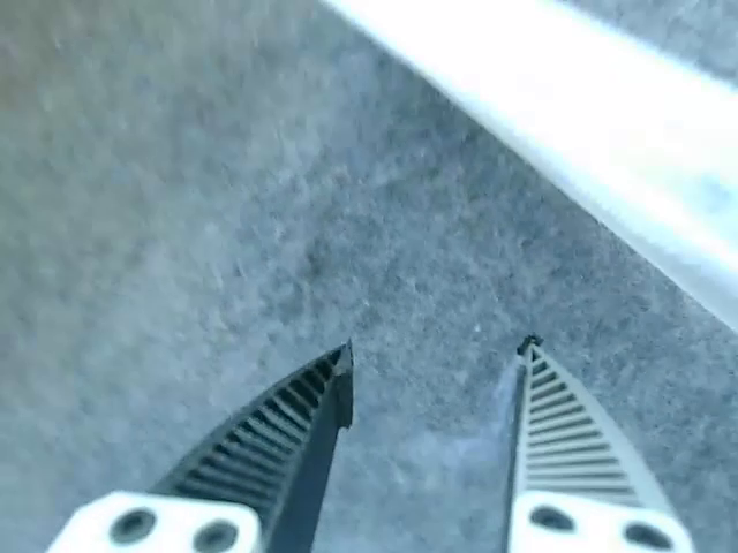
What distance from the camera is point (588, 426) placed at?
9.9 cm

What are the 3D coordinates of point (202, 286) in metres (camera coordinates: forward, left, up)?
(0.262, 0.084, -0.006)

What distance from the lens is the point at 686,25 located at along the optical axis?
226mm

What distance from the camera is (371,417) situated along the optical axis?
22.7 centimetres

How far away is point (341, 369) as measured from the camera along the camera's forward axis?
0.12 metres

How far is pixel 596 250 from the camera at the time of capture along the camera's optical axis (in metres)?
0.22

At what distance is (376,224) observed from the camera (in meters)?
0.24

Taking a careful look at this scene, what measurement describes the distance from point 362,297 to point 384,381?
3.9 centimetres

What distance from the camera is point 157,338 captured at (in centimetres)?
26.3

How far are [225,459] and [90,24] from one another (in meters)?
0.32

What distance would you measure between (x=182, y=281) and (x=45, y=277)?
8.5 centimetres

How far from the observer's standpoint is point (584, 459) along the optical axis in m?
0.09

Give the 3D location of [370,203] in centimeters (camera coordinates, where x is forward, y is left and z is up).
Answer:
(24.7, -0.1, 3.4)

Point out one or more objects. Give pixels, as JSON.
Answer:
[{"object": "pouch", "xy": [600, 115]}]

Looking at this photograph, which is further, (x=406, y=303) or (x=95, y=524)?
(x=406, y=303)

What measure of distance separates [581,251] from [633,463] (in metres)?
0.14

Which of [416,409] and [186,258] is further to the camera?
[186,258]

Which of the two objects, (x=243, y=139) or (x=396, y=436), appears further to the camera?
(x=243, y=139)
